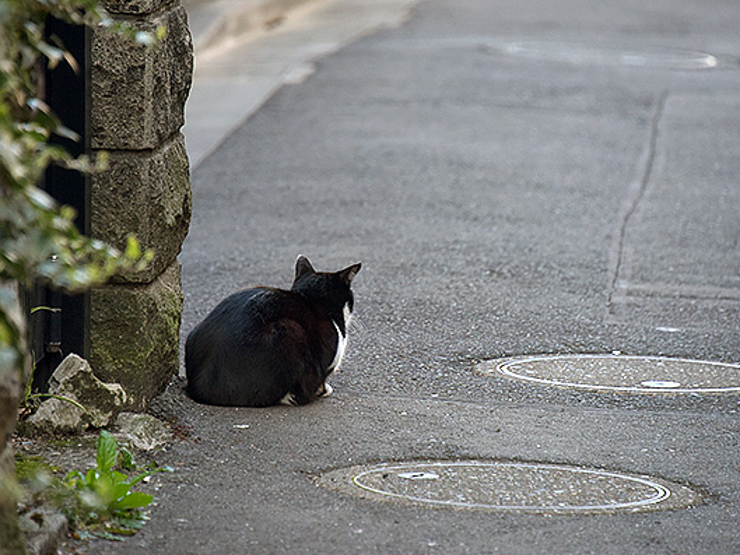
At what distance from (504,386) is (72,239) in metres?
6.56

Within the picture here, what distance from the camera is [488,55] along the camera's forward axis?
32.0m

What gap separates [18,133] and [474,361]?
22.9 ft

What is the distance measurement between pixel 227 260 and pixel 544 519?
25.7ft

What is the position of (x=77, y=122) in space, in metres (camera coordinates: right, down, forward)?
(-1.08, -0.57, 10.49)

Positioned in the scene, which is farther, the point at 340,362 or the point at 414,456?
the point at 340,362

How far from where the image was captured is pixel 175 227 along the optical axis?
11455mm

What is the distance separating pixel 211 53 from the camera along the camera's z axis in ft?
102

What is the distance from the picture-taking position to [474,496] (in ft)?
32.1

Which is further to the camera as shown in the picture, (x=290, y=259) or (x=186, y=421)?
(x=290, y=259)

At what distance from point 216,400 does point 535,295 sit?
16.1 ft

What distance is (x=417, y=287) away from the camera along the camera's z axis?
16.2m

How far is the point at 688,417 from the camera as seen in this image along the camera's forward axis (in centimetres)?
1191

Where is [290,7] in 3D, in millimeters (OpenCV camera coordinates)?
(-1059, -3584, 37757)

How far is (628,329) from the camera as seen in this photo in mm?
14816

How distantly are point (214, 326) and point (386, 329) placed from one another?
3150 mm

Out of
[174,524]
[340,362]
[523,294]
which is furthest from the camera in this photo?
[523,294]

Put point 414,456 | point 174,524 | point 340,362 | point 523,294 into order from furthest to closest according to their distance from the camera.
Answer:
point 523,294
point 340,362
point 414,456
point 174,524

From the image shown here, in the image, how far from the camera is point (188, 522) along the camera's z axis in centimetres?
904

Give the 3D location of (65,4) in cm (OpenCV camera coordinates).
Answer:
(-72, -65, 676)

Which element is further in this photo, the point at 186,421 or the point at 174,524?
the point at 186,421

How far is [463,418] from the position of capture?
38.0 feet

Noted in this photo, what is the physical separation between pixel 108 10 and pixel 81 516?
2.36m
